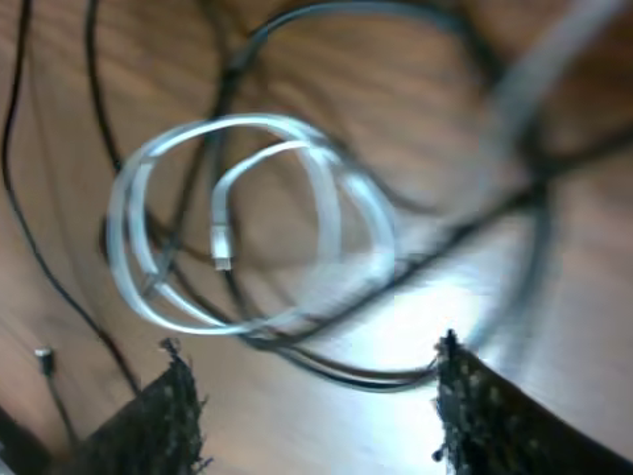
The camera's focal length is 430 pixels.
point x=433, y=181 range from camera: 15.9 cm.
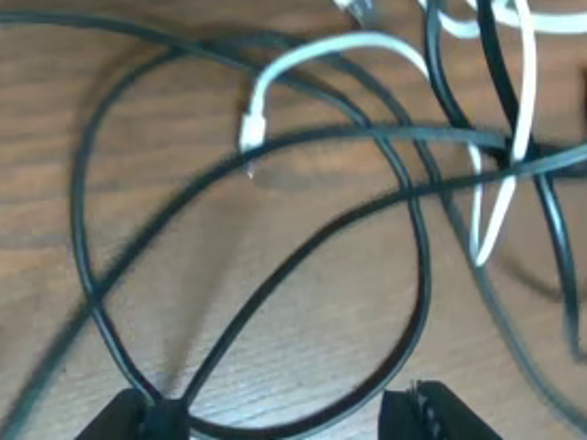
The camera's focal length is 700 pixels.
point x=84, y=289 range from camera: 27.1 cm.
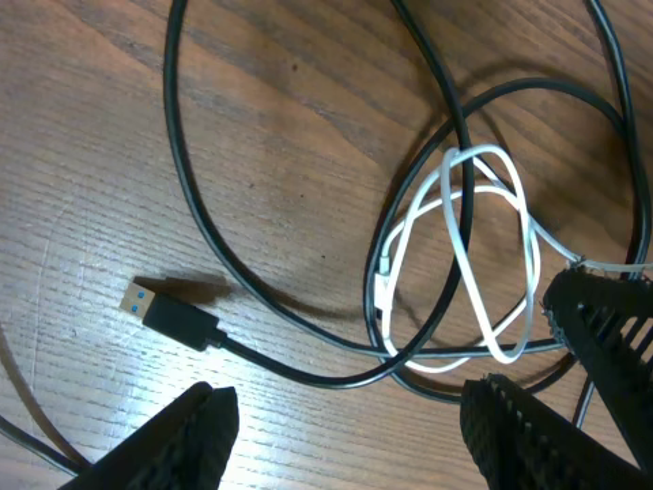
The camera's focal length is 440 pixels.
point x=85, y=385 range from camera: 19.6 cm.
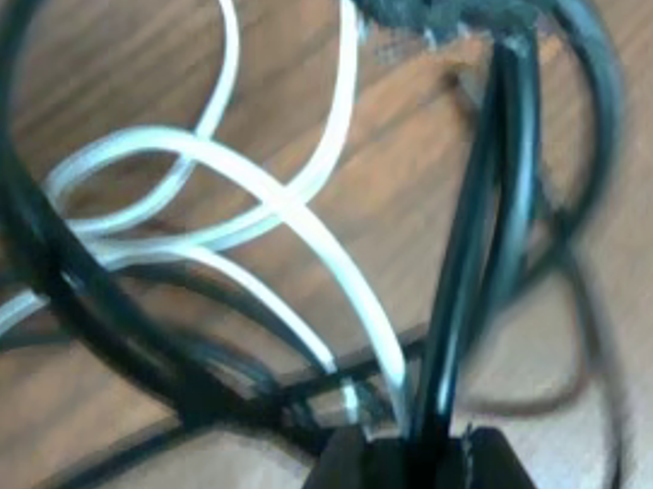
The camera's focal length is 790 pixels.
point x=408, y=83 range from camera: 23.7 cm.
